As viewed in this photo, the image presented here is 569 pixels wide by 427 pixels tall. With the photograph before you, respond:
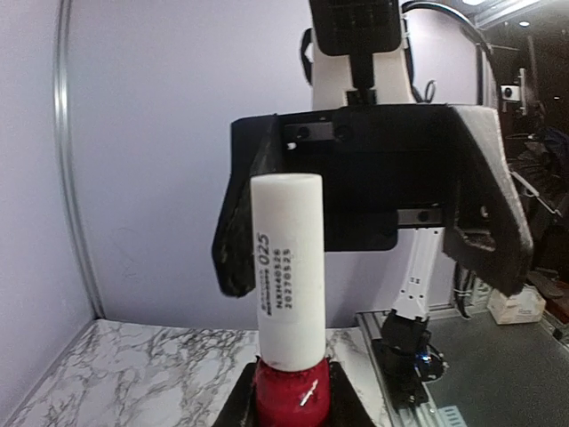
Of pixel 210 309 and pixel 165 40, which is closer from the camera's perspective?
pixel 165 40

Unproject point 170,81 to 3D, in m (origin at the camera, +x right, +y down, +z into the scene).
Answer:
(-0.262, -0.300, 0.574)

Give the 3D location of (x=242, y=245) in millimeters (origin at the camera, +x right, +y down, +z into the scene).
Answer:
(-13, 7, 79)

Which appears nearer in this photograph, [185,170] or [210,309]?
[185,170]

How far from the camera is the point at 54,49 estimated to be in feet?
1.66

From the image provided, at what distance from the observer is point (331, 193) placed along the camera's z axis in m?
0.14

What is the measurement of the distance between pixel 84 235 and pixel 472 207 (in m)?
0.84

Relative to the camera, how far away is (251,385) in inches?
2.77

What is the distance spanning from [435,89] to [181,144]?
1.887ft

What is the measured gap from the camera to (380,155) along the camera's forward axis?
0.420 ft

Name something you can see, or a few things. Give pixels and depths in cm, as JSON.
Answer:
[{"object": "small red nail-polish bottle", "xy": [292, 391], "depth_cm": 6.2}, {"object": "tall white cap", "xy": [286, 267], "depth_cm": 6.0}]

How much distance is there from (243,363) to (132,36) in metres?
0.76

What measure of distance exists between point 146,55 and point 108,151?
0.24 metres

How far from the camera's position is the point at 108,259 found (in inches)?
27.16

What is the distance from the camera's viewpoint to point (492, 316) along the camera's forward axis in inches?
25.78

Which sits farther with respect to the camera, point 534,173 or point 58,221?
point 58,221

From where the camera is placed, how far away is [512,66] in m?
0.51

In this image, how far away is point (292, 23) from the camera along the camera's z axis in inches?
21.34
